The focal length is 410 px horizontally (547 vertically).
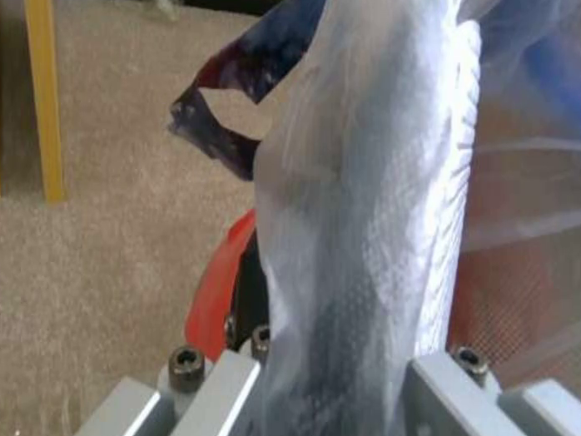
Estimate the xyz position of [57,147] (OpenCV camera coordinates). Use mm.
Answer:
(-318, -72, 532)

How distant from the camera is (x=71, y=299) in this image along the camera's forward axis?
517 mm

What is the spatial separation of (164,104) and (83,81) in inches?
6.00

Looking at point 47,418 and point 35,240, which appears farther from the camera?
point 35,240

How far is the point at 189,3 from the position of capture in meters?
1.037

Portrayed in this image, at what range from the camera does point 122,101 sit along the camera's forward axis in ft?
2.509

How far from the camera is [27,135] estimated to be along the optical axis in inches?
24.84

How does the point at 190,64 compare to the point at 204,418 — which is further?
the point at 190,64

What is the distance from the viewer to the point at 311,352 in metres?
0.091

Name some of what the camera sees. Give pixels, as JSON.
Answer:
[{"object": "bag liner", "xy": [369, 193]}]

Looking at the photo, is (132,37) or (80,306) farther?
(132,37)

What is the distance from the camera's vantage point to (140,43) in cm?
88.6

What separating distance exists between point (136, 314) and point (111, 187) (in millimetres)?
186

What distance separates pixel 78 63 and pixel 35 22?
36.5 centimetres

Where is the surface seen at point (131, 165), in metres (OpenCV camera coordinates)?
(-0.275, -0.067, 0.684)

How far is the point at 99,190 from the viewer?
0.630 meters

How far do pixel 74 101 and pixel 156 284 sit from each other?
0.336 metres

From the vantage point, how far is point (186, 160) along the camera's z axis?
73.9 cm
